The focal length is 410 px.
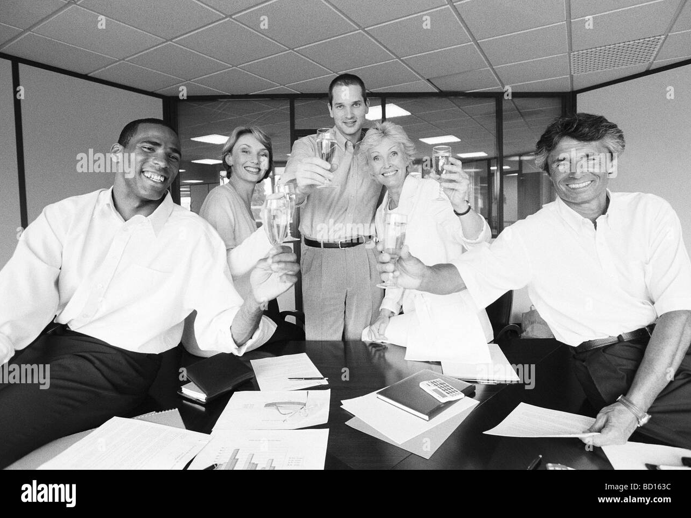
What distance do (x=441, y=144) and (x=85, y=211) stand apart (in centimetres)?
640

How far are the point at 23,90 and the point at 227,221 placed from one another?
3.76 meters

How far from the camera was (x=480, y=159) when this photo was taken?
6.24 metres

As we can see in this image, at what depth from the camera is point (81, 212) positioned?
1.77 metres

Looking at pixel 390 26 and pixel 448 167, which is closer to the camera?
pixel 448 167

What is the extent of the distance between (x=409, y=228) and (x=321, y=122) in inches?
164

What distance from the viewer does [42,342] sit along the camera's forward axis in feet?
5.42

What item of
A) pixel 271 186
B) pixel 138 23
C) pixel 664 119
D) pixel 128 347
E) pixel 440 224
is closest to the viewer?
pixel 128 347

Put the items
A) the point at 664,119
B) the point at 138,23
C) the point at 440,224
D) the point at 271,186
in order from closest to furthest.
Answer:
1. the point at 440,224
2. the point at 138,23
3. the point at 664,119
4. the point at 271,186

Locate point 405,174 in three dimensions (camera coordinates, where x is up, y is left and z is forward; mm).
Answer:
(516, -367, 2515)

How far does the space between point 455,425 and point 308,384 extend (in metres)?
0.52

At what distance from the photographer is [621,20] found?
145 inches

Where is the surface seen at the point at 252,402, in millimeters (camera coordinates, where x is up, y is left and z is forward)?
(-455, 295, 1312)

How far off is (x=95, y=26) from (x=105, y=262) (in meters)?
3.17

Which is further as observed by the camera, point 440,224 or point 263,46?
point 263,46

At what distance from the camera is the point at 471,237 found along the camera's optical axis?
206cm

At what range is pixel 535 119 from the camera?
604cm

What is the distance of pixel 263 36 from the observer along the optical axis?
12.9 feet

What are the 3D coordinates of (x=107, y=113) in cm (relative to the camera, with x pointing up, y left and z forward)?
(183, 299, 522)

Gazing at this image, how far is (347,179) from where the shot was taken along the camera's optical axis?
8.79ft

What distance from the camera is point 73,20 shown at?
360 centimetres

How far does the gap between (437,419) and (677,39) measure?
5.03 metres

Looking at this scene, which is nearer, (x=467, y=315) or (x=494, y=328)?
(x=467, y=315)
